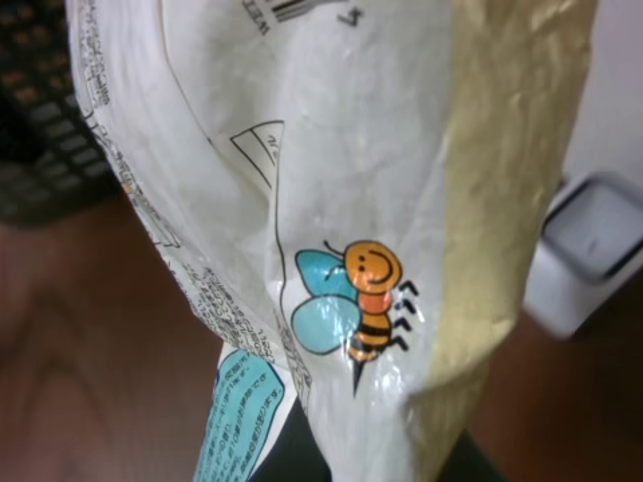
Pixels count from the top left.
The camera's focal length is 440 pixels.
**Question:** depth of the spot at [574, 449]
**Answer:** roughly 0.325 m

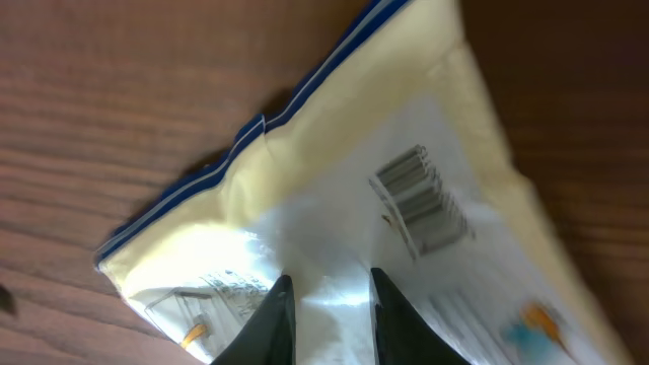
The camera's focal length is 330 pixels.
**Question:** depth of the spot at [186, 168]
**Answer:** roughly 0.123 m

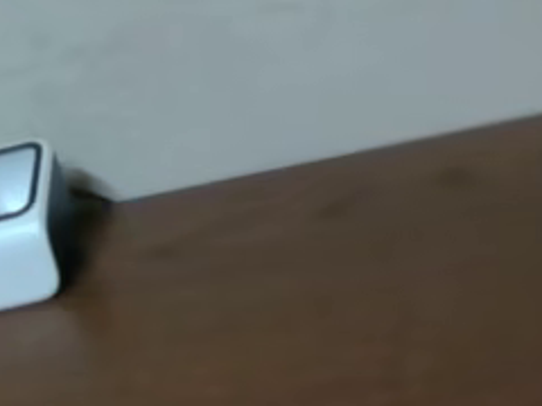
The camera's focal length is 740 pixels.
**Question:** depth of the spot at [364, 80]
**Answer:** roughly 0.620 m

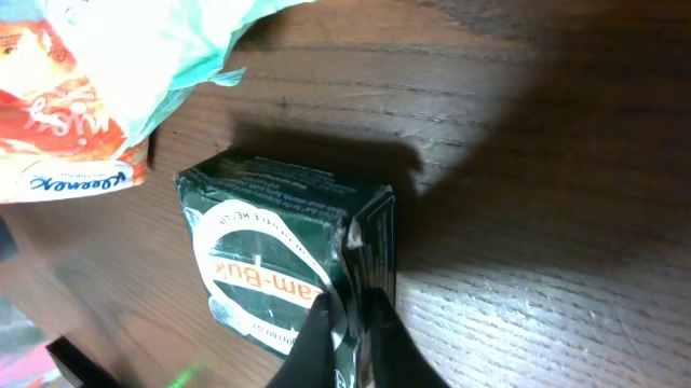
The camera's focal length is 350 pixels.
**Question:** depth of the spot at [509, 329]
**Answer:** roughly 0.091 m

